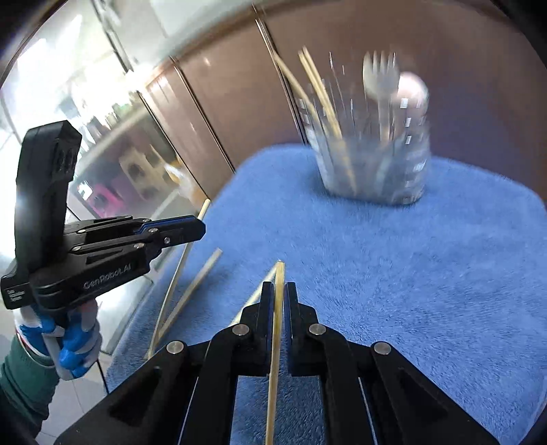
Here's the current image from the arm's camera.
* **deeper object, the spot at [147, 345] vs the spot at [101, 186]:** The spot at [101, 186]
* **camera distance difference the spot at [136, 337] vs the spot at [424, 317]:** 3 in
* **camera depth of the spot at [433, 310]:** 6 in
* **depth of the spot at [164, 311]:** 9 in
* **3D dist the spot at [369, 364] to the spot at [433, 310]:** 5 in
